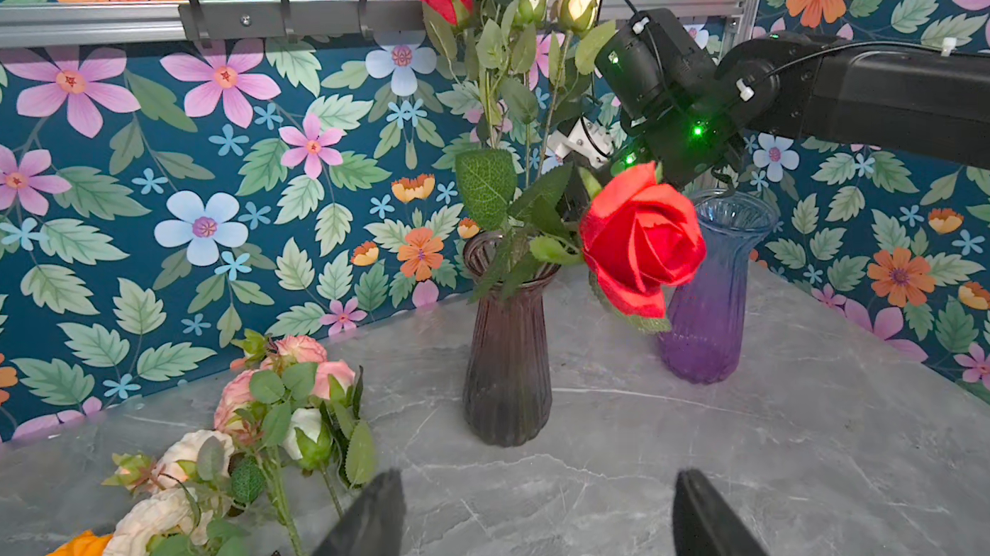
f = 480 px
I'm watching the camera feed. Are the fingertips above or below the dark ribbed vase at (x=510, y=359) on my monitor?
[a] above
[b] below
b
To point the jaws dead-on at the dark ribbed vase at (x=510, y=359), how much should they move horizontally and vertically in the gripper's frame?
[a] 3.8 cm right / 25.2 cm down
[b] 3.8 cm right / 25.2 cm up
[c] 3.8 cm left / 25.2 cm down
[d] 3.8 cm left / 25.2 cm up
c
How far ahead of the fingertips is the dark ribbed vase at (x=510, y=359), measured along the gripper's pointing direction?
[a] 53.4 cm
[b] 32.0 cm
b
